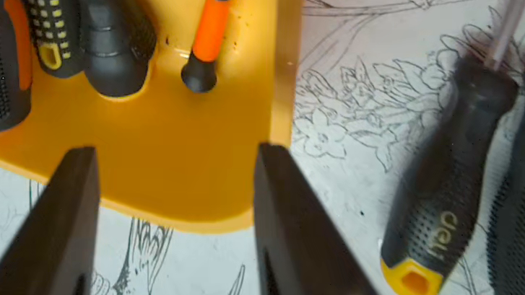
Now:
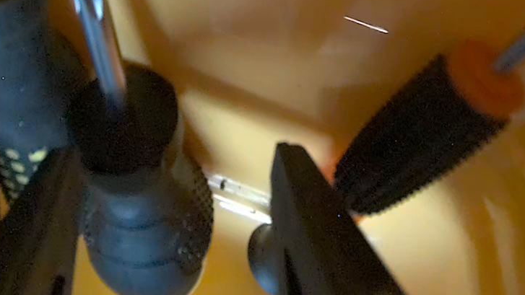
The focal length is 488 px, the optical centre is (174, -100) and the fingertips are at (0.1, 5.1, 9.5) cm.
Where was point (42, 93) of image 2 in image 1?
out of view
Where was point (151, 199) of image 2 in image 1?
[113, 8]
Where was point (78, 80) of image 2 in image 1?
out of view
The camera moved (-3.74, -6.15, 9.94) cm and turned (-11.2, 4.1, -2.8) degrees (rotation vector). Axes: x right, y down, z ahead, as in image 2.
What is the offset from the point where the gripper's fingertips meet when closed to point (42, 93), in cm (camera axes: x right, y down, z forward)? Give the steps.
Match in image 1: out of view, so can't triangulate
Estimated depth: about 10.1 cm
Right of the camera: about -2.7 cm
Down from the camera: about 3.7 cm
Offset = (right, down, depth) - fingertips = (-2.7, 3.7, 10.1) - (0.1, 5.1, 9.5) = (-2.8, -1.4, 0.6) cm
Between the fingers? maybe
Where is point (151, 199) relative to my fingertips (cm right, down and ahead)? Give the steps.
Match in image 1: (113, 8)
Lens distortion: small
Corrected for the turn = (113, 8) rotated by (11.2, -4.1, 2.8) degrees = (76, -92)
Disparity in y = -92 - 199 = -291 px
Pixels from centre = -92 - (-100) = 8 px
Depth = (focal length * move down - pixels from centre * move ahead) / disparity = (488 * (-6.15) - 8 * 9.94) / (-291) = (-3001.2 - 79.52) / (-291) = -3080.72 / (-291) = 10.6 cm
Right of the camera: about -0.5 cm
Down from the camera: about 6.1 cm
Offset = (right, down, depth) - fingertips = (-0.5, 6.1, 10.6) - (0.1, 5.1, 9.5) = (-0.6, 1.0, 1.1) cm
Between the fingers? maybe
